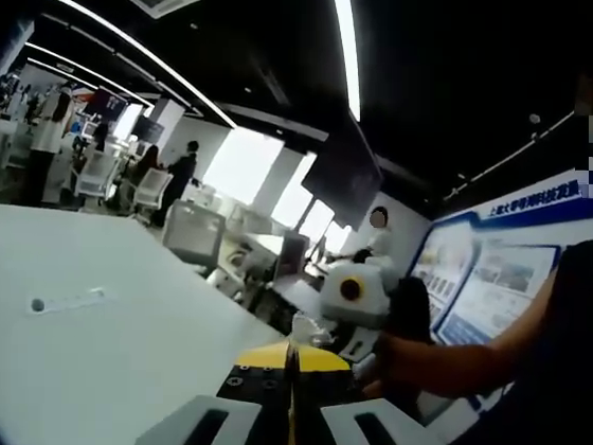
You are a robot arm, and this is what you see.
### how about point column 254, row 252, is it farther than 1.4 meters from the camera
Yes.

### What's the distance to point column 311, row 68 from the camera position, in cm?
245.8 centimeters.

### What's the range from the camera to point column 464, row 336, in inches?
50.9 inches.

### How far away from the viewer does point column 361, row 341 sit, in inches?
8.4 inches.

